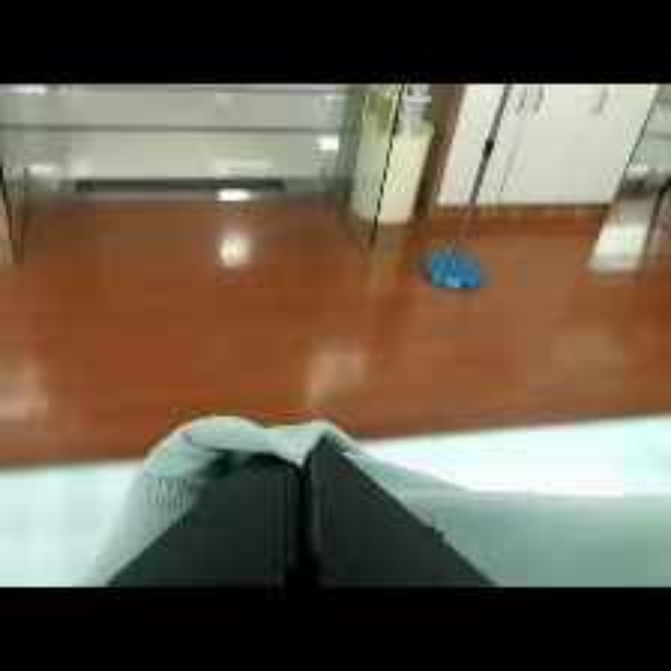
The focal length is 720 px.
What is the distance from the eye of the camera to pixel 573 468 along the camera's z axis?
98.0 cm

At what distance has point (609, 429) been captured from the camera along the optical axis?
105.1 cm

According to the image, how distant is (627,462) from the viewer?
3.280ft

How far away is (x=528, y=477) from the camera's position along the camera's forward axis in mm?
959

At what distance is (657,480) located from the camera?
0.975 meters
